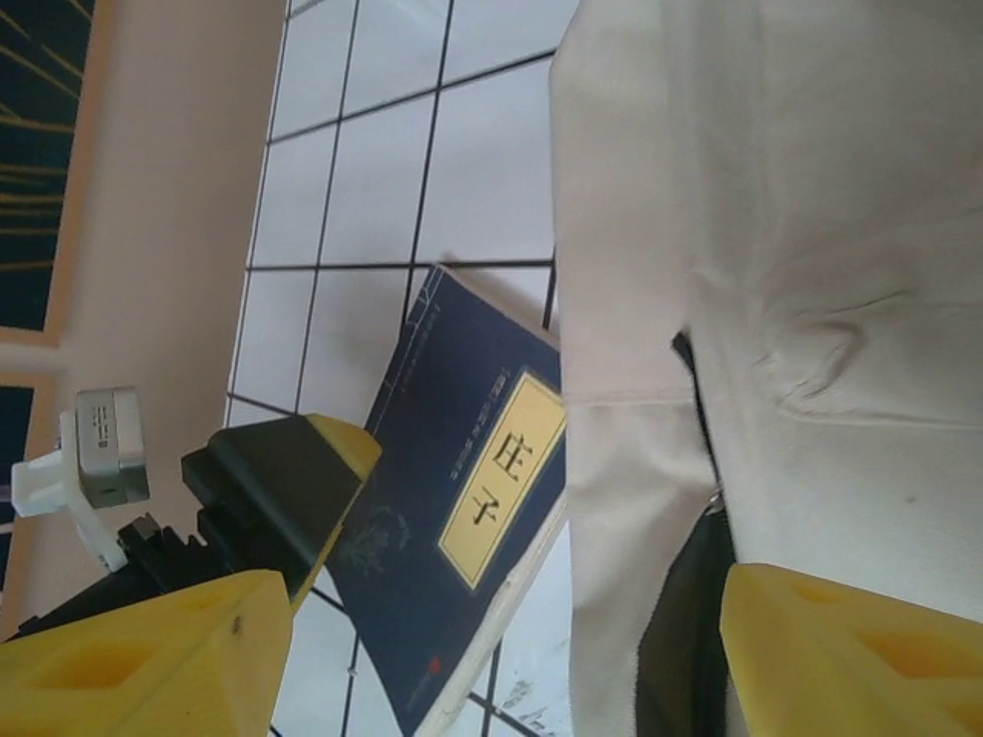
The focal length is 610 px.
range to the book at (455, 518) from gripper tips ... 185 mm
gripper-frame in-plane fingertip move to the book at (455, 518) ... 19 mm to the left, 108 mm down
